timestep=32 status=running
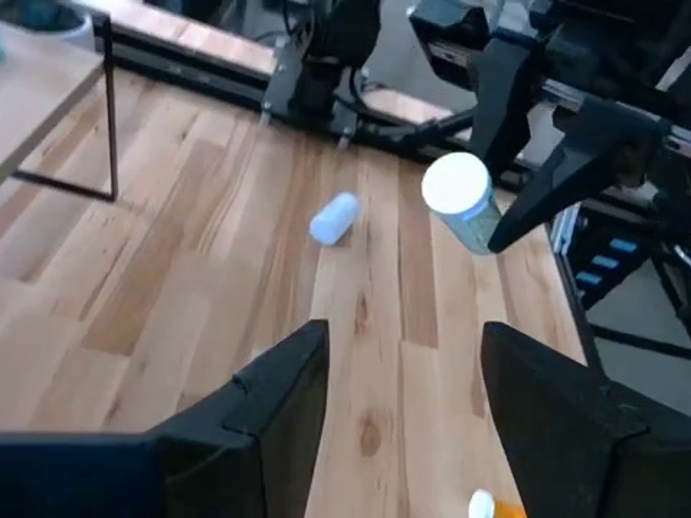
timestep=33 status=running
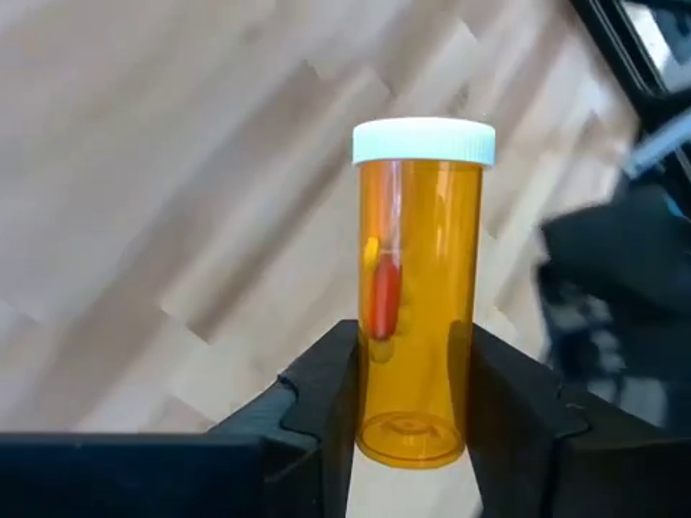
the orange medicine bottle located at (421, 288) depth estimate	8.6 cm
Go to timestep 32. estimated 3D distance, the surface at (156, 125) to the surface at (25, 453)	57.8 cm
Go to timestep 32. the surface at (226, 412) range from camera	6.4 cm
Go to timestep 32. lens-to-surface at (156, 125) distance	55.3 cm
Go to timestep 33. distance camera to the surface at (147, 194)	32.2 cm
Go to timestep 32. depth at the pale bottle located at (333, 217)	49.9 cm
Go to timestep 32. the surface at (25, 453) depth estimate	3.5 cm
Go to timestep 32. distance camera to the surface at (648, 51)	20.9 cm
